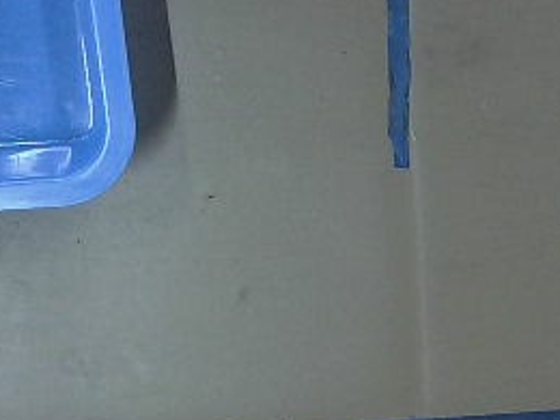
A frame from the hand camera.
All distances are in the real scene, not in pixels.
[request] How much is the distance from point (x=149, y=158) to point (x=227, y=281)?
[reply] 2.8 in
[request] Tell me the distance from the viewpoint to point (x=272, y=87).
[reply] 18.1 in
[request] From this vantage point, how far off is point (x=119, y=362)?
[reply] 20.0 in
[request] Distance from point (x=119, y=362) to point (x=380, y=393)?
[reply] 5.1 in
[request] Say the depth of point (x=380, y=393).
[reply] 19.8 in
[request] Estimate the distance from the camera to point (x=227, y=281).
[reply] 19.3 in
